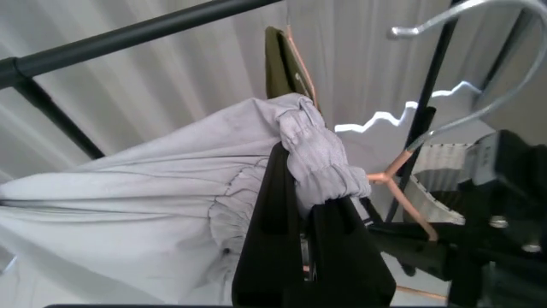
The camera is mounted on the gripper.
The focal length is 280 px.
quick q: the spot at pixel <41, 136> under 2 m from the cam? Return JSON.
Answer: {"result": true}
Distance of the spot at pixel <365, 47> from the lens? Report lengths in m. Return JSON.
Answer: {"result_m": 1.24}
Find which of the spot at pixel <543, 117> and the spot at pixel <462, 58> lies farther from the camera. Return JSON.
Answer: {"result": "spot at pixel <462, 58>"}
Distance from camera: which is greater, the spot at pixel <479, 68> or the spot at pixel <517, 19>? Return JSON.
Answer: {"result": "spot at pixel <479, 68>"}
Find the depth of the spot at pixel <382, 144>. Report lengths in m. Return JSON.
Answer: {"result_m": 1.56}
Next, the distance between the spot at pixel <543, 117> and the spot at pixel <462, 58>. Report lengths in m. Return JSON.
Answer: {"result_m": 0.49}
